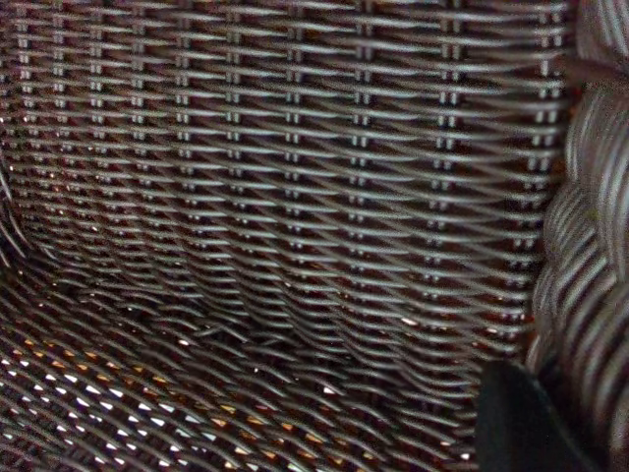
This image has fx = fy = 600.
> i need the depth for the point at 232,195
It's about 0.223 metres away.
